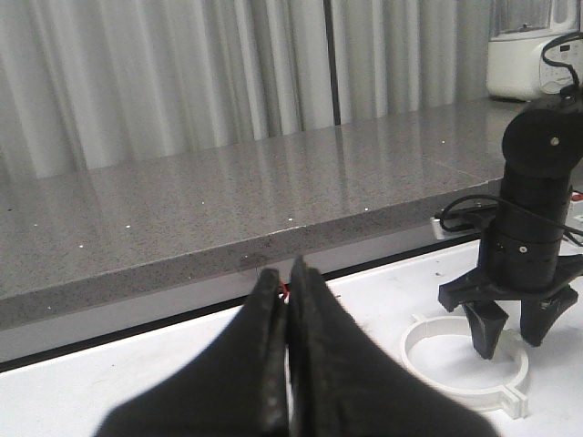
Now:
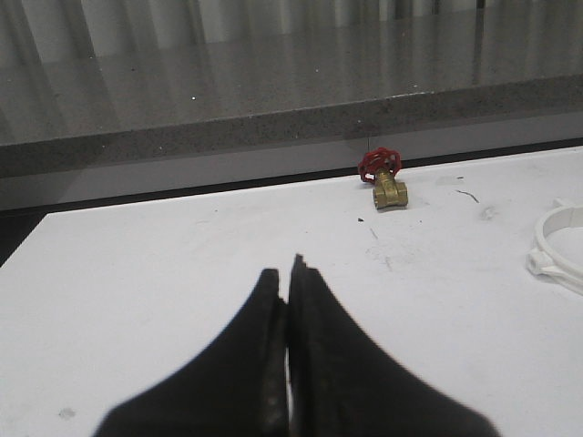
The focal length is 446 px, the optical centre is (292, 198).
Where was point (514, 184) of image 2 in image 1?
[381, 298]
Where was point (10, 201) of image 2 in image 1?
out of view
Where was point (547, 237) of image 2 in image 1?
[408, 353]
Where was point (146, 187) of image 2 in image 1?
[34, 348]
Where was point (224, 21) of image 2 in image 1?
[106, 148]
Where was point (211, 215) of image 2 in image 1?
[108, 371]
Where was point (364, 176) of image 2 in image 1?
hidden
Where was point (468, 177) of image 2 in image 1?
[344, 295]
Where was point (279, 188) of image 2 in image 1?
[176, 328]
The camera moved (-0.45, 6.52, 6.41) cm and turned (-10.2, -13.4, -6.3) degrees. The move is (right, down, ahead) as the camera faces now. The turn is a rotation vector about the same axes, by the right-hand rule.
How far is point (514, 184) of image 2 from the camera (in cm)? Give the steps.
In image 1: (381, 298)
Lens distortion: small
Corrected for the turn = (381, 298) rotated by (10.2, 13.4, 6.3) degrees = (485, 237)
Disparity in y = 237 − 184 = 53 px
Pixels from centre = 237 − 198 = 39 px
Depth = (focal length × move down − pixels from centre × move ahead) ÷ disparity = (446 × 6.52 − 39 × 6.41) ÷ 53 = (2907.92 − 249.99) ÷ 53 = 2657.93 ÷ 53 = 50.1 cm
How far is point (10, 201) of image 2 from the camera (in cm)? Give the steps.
In image 1: out of view, so can't triangulate
Estimated depth ≈ 58.3 cm
